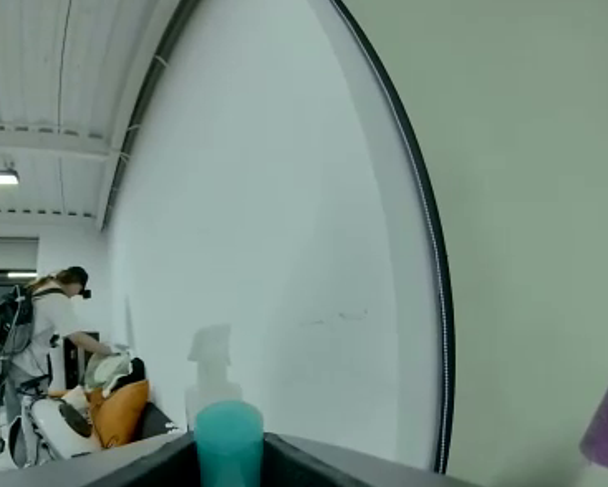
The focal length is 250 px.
How far is the spot at column 328, row 221 away from the spot at column 186, row 161 in inches? No need to be exact. -> 27
the spot at column 237, row 96 further than 12 inches from cam
Reply YES or NO. -> YES
dist the spot at column 393, row 356 to the spot at column 237, row 96 in inches? No need to be exact. -> 26
I'm wondering how far the spot at column 80, row 120 is from the spot at column 212, row 90. I need it in inches. No need to be exact. -> 77
Need depth of the spot at column 186, row 161 from the camera. I need it in inches. No need to be exact. -> 33
Which has the larger distance to the camera, the spot at column 212, row 90 or the spot at column 393, row 356? -> spot at column 212, row 90
depth check: the spot at column 80, row 120 vs the spot at column 461, row 390, which is farther -> spot at column 80, row 120
Guess how far the spot at column 328, row 221 is from the lens. I need it in inches. No need to be exact. -> 15
